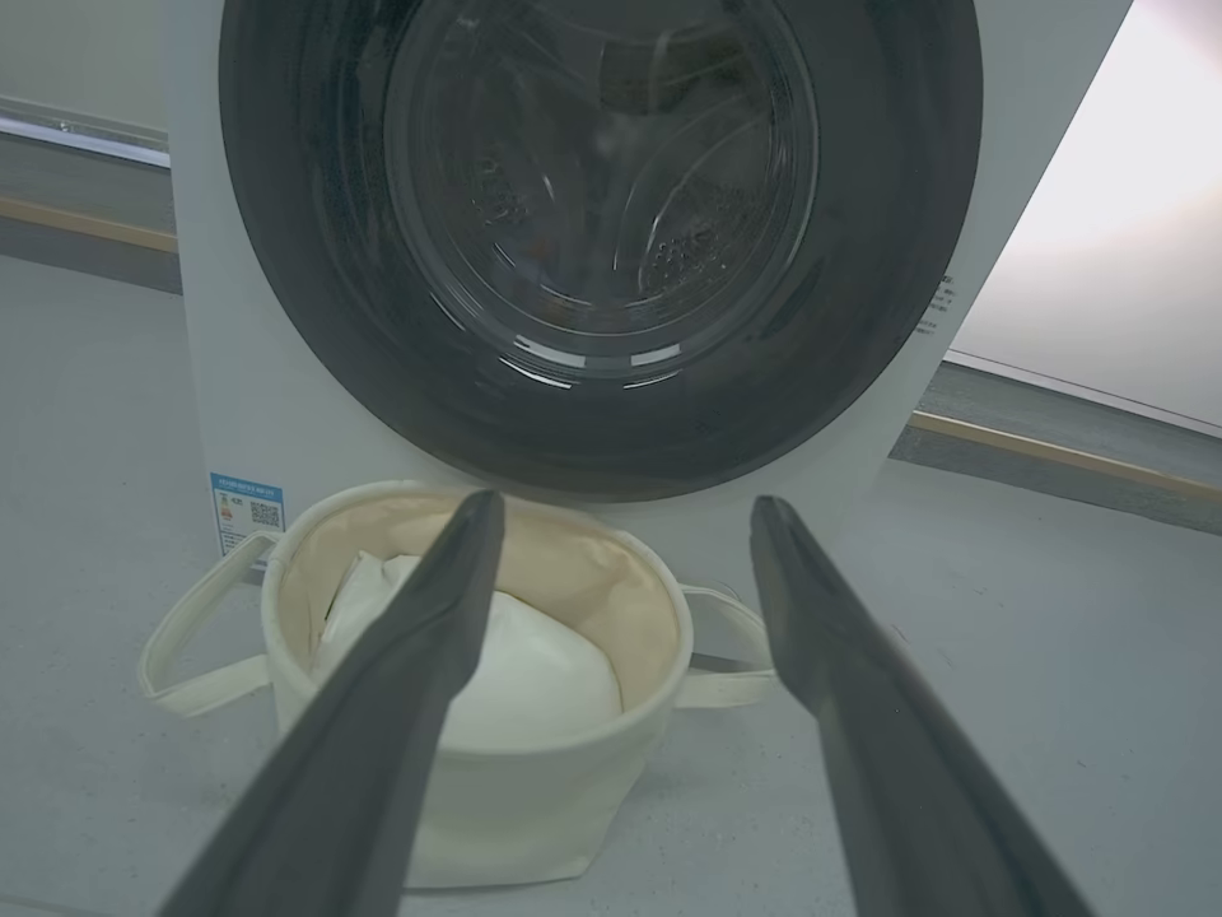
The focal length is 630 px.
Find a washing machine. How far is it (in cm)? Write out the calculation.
Pixel: (592, 233)
Opposite edges: (185, 299), (971, 299)
Size in the image = 971 - 185 = 786 px
Real size: about 60.7 cm
Distance = focal length * real size / size in the image = 630 * 60.7 / 786 = 48.7 cm
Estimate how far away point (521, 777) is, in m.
0.388
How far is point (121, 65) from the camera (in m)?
1.131
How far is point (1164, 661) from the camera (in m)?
0.939
